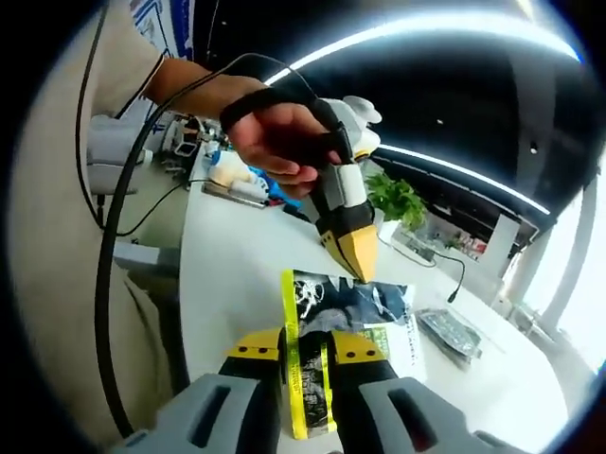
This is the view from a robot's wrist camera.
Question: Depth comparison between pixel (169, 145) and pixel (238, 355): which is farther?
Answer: Pixel (169, 145).

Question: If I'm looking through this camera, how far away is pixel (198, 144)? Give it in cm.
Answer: 270.8 centimetres.

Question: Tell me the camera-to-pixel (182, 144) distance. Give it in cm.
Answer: 250.6 centimetres.

